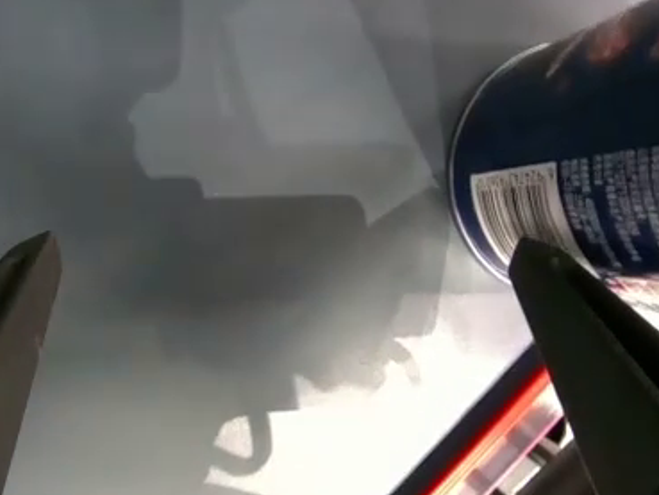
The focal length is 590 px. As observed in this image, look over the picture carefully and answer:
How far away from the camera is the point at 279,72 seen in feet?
0.50

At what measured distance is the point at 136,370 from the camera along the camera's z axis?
147 mm

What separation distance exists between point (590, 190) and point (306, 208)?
0.07 meters

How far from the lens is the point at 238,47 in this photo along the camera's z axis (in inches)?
5.91

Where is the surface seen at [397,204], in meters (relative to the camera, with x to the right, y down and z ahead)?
(0.017, -0.011, 0.160)

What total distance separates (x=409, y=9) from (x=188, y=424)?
0.403 ft

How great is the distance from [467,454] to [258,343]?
6.7cm

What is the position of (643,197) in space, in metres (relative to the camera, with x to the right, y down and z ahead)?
(0.051, -0.008, 0.105)

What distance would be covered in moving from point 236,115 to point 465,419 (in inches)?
4.07

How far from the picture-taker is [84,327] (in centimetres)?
14.4

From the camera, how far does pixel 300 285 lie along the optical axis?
15.5cm

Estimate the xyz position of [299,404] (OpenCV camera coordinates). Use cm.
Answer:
(-0.8, 4.3, 15.7)

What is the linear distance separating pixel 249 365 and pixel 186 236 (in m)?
0.04

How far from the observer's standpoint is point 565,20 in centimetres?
16.7

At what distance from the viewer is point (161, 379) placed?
5.86 inches

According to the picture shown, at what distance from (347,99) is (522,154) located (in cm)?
4.7

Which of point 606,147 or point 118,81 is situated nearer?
point 606,147

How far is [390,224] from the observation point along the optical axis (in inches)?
6.28

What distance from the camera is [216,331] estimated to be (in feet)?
0.50

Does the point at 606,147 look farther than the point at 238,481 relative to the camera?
No

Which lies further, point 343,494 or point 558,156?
point 343,494
